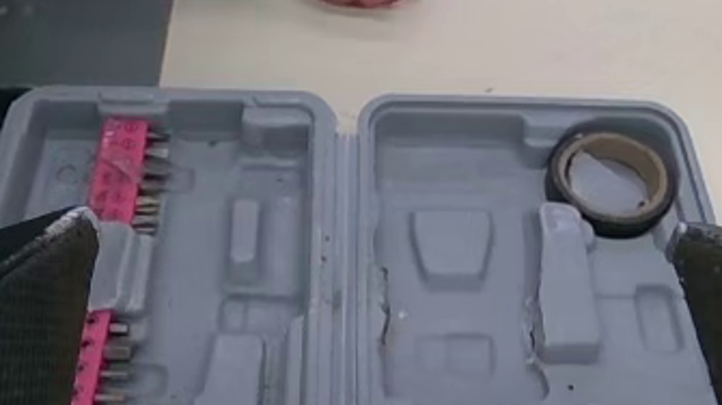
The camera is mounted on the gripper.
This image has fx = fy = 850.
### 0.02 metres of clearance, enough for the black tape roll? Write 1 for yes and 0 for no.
0

